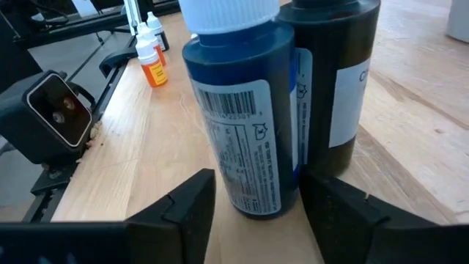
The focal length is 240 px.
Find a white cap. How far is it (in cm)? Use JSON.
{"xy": [214, 17], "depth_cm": 6.0}
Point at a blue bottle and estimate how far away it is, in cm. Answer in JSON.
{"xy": [238, 57], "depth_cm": 6.3}
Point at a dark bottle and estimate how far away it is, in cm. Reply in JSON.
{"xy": [333, 23], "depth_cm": 7.0}
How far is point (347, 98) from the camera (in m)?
0.09
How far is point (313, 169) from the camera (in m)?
0.10
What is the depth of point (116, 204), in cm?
13.0
